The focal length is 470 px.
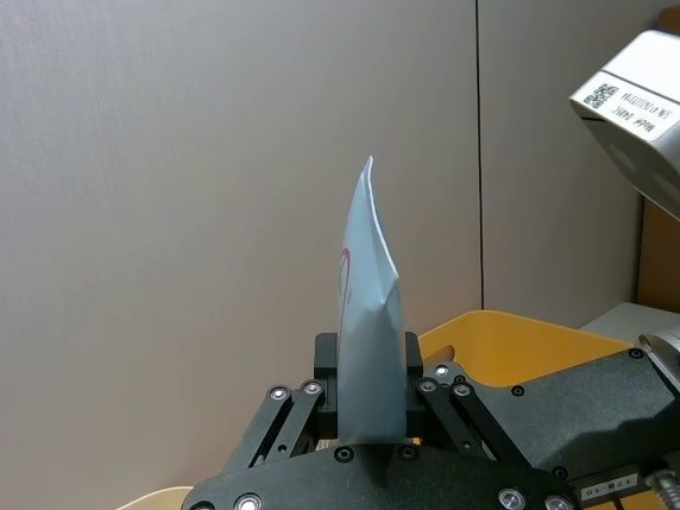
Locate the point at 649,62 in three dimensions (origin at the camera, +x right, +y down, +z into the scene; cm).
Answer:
(6.9, -4.3, 10.2)

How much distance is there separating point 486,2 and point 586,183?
34.4cm

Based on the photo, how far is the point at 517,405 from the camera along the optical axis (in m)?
0.183

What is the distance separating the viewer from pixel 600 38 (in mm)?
681

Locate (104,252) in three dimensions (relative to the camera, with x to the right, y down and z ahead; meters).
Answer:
(-0.175, -0.002, 0.350)

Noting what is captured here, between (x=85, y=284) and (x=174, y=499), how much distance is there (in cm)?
19.9

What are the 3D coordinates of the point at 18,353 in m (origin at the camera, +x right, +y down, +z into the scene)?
(-0.225, 0.069, 0.329)

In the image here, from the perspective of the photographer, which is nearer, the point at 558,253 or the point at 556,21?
the point at 556,21

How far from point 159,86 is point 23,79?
85 millimetres

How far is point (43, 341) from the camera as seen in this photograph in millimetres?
337

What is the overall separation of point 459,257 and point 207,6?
0.389m

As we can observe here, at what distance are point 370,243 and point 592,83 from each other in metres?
0.068

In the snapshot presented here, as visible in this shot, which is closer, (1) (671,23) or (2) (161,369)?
(2) (161,369)

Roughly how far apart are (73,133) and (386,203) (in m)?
0.295

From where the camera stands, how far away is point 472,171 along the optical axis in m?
0.573

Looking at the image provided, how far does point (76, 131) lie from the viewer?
327mm

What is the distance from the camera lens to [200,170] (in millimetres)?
381

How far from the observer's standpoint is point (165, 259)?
377 mm

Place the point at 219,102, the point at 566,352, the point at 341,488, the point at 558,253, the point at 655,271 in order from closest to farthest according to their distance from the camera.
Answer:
the point at 341,488
the point at 219,102
the point at 566,352
the point at 558,253
the point at 655,271

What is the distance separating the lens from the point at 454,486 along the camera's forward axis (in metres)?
0.108

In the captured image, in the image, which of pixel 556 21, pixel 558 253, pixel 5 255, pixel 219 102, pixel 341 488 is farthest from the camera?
pixel 558 253

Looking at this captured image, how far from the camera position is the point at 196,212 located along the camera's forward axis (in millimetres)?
385
